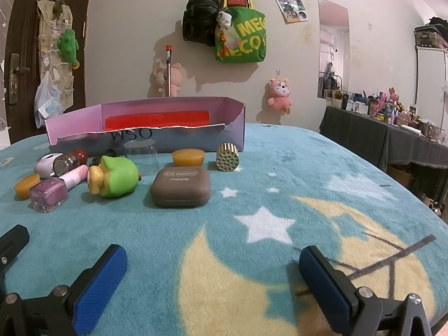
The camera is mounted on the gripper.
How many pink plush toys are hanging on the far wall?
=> Two plush toys
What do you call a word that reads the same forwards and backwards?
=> A palindrome
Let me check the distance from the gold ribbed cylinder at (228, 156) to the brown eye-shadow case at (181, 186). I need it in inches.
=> around 3.2 inches
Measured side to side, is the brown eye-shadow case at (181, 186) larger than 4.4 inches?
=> no
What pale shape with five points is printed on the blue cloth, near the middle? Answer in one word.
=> Star
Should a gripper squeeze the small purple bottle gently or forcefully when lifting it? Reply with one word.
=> Gently
